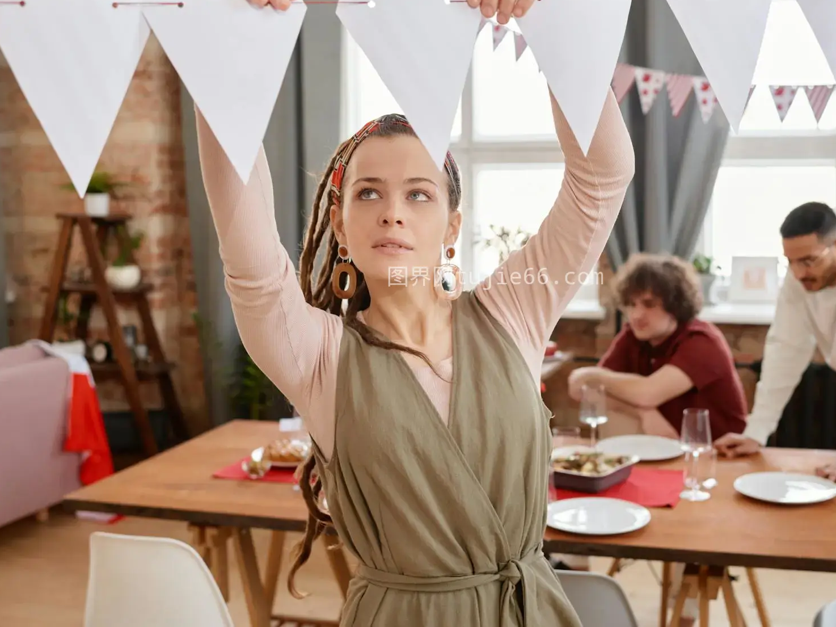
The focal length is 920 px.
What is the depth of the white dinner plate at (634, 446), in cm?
267.4
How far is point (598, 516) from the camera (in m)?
2.057
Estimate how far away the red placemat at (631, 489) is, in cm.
229.3
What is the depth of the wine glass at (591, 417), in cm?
245.3
